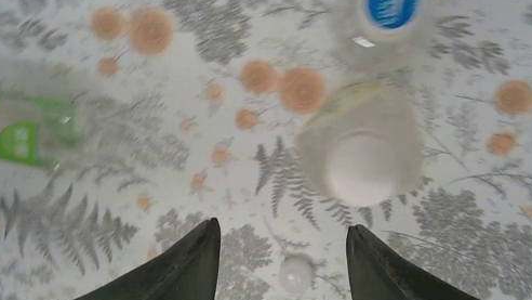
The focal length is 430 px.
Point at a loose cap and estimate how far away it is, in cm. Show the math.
Position in the image: (296, 271)
Edges: (280, 269), (314, 278)
Size in the image = √((314 − 280)² + (278 − 269)²) = 35 px
Actual size ≈ 3.4 cm
Depth = focal length × actual size ÷ size in the image = 430 × 3.4 ÷ 35 = 41.8 cm
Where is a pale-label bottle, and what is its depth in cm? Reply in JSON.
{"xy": [361, 145], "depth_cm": 16.2}
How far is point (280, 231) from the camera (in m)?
0.408
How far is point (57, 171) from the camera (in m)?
0.430
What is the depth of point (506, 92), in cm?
34.8
